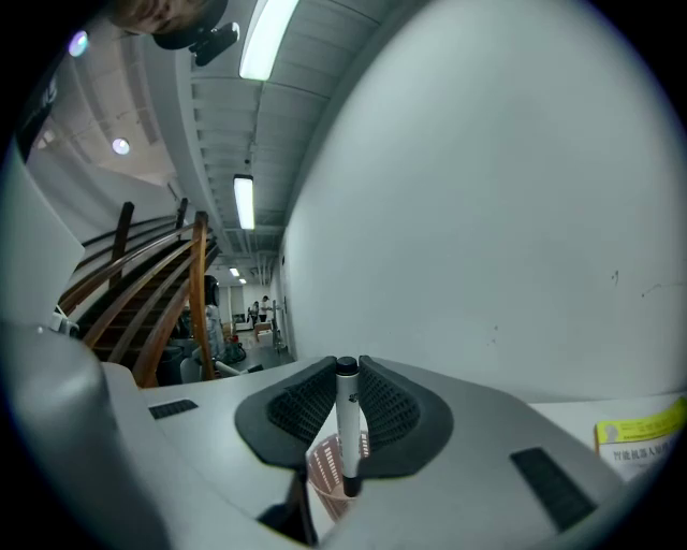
camera depth of pixel <215, 235> - 8.5 ft
pixel <229, 162> depth estimate - 4.7 ft
depth of pixel <287, 281> - 8.9 ft
more distant of pixel <294, 388> / pixel <443, 215> - pixel <443, 215>
pixel <295, 332> z-depth - 7.4 ft
